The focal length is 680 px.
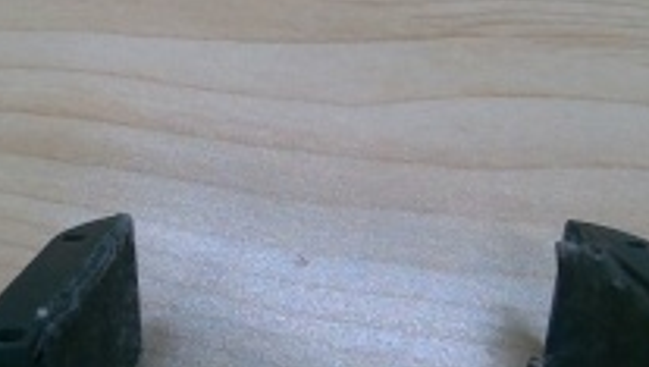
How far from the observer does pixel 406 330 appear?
0.353ft

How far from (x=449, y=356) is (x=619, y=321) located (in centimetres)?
3.3

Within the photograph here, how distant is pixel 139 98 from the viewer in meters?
0.131

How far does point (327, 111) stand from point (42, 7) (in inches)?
2.56

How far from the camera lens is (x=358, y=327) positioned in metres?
0.107

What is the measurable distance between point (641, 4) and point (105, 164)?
11.6cm

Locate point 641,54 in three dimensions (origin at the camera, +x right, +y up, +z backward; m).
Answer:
(0.064, 0.026, -0.144)

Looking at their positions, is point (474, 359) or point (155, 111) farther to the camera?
point (155, 111)

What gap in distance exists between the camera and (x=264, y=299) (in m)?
0.109

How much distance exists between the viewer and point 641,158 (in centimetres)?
12.9

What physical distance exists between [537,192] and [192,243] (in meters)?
0.061

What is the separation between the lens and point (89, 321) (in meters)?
0.073

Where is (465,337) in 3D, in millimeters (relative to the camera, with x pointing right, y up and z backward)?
(22, -24, -107)

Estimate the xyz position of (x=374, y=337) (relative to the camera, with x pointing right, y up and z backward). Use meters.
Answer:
(0.008, -0.024, -0.106)

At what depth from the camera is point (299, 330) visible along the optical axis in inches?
4.19

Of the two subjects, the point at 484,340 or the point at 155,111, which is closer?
the point at 484,340

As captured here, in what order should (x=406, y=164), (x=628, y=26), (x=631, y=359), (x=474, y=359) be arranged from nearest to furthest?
1. (x=631, y=359)
2. (x=474, y=359)
3. (x=406, y=164)
4. (x=628, y=26)

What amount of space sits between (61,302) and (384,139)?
74 millimetres

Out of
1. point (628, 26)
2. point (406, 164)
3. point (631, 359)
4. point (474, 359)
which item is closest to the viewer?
point (631, 359)

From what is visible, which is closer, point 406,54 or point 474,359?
point 474,359

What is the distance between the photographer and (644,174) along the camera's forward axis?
127mm

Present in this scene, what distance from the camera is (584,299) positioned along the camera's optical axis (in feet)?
0.279
